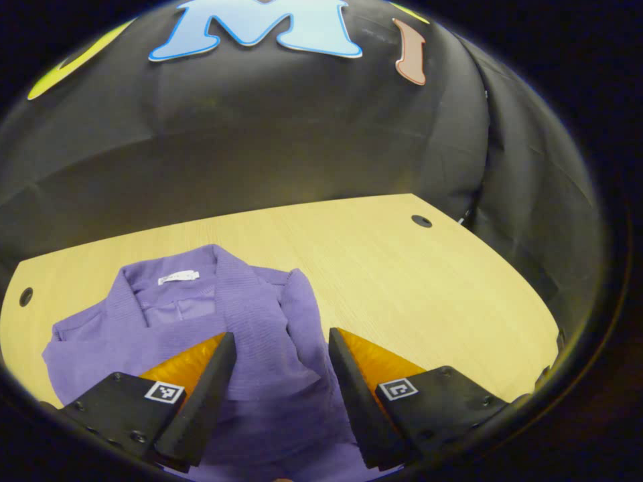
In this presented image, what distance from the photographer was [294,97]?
0.850ft

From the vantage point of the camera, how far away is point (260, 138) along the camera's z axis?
289mm

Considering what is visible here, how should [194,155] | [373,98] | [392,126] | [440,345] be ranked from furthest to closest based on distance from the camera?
[392,126]
[373,98]
[194,155]
[440,345]

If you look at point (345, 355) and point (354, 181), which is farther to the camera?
point (354, 181)

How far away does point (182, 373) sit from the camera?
67 mm

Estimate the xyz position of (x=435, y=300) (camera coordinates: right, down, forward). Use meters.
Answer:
(0.160, 0.088, 0.255)

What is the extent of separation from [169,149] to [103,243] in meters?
0.227

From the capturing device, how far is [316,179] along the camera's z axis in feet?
1.290

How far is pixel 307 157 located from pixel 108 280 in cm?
39.0

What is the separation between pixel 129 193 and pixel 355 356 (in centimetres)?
39.6

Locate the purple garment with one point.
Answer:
(252, 326)

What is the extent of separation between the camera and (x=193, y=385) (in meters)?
0.061

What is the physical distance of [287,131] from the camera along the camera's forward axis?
0.982ft

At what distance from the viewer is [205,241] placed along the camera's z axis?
28.5 cm

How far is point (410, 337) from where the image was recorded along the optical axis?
0.204 m

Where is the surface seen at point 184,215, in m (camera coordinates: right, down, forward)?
(-0.237, -0.053, 0.317)

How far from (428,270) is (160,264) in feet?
1.238

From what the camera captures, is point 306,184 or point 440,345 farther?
point 306,184

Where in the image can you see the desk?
(422,280)
